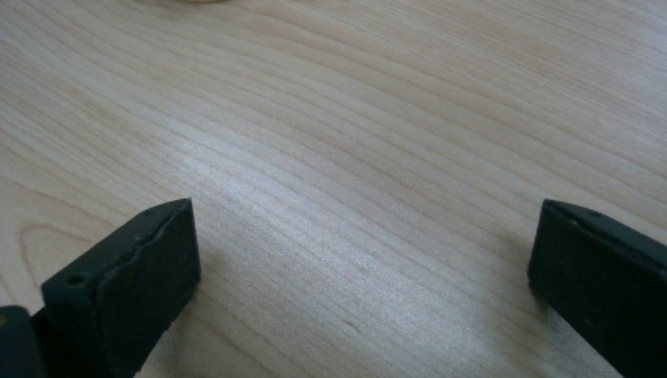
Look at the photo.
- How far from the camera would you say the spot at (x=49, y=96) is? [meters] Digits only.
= 0.124
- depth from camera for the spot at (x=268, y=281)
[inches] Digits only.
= 3.7
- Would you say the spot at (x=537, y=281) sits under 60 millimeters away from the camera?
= no
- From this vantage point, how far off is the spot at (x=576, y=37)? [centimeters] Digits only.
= 13.7
